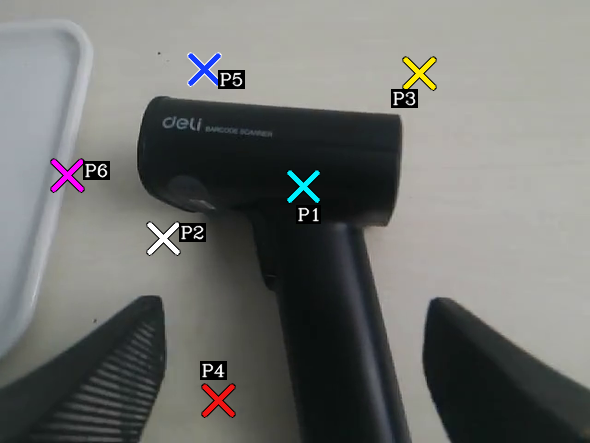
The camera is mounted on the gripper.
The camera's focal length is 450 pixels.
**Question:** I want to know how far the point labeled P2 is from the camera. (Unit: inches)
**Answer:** 9.0 inches

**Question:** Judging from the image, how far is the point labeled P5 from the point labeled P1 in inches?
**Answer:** 5.0 inches

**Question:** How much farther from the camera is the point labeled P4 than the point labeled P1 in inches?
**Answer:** 1.3 inches

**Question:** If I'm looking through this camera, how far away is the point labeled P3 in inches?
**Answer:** 9.3 inches

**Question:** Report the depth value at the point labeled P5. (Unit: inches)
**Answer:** 10.2 inches

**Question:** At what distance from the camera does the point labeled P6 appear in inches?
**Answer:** 9.7 inches

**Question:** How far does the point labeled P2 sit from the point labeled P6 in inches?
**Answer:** 2.7 inches

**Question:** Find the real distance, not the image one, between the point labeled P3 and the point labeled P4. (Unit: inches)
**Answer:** 7.3 inches

